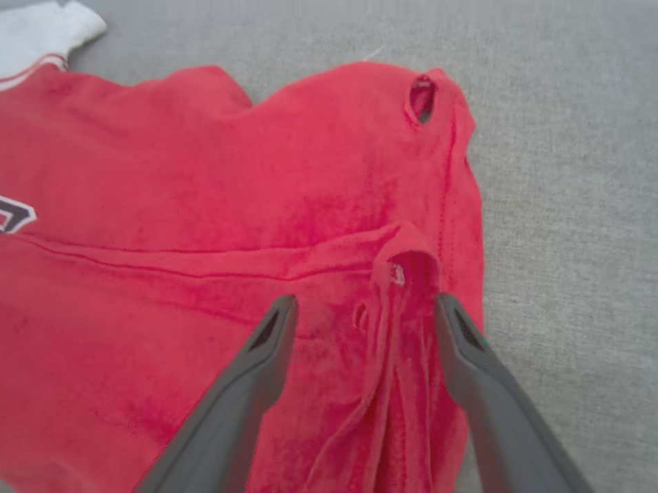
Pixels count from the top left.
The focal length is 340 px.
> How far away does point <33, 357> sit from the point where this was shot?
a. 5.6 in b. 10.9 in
a
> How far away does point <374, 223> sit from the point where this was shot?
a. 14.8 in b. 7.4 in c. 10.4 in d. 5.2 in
d
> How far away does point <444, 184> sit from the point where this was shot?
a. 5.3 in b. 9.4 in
a
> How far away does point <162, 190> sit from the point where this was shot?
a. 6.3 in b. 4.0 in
a
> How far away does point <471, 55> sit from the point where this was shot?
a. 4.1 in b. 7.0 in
b
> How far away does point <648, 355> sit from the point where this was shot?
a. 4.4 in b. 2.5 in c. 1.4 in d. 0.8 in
a
